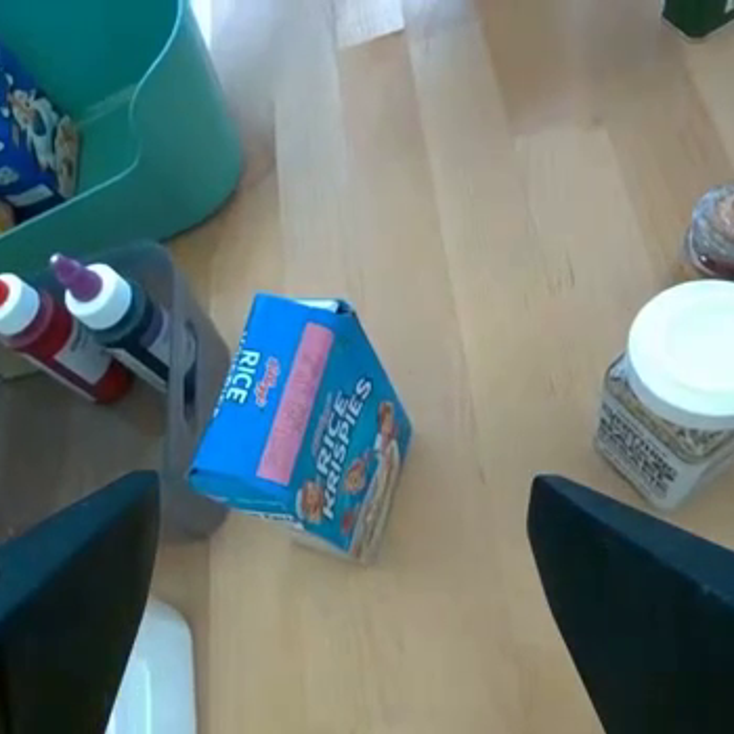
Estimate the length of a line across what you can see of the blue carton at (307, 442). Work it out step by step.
Real size ~ 7.4 cm
Opposite edges: (278, 519), (356, 317)
Size in pixels = sqrt((356 - 278)**2 + (519 - 317)**2) = 217 px
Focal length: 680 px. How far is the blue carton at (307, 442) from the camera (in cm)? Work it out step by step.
Distance from the camera = focal length * real size / size in pixels = 680 * 7.4 / 217 = 23.2 cm
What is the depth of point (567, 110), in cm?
37.5
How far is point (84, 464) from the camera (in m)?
0.395
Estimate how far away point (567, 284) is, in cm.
33.6
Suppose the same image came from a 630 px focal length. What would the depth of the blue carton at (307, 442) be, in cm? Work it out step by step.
Distance from the camera = focal length * real size / size in pixels = 630 * 7.4 / 217 = 21.5 cm
